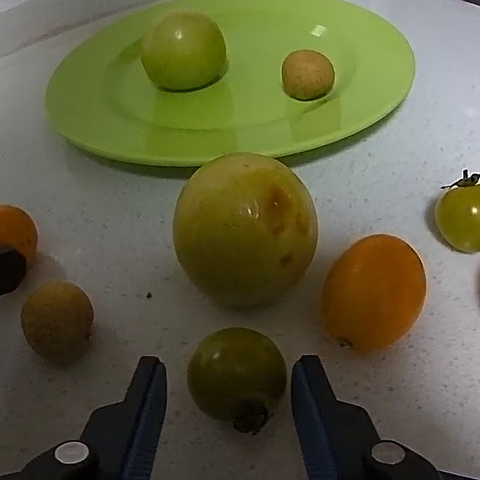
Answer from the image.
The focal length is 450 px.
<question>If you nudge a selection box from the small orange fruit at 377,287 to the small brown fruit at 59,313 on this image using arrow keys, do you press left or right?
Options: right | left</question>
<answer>left</answer>
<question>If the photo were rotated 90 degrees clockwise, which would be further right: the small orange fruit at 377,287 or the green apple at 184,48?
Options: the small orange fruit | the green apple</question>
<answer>the green apple</answer>
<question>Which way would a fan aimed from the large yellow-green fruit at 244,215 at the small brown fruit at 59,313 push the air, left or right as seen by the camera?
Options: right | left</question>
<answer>left</answer>
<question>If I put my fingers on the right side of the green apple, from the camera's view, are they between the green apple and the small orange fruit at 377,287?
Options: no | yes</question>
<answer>yes</answer>
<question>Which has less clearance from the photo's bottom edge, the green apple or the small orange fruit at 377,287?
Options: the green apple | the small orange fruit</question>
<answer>the small orange fruit</answer>
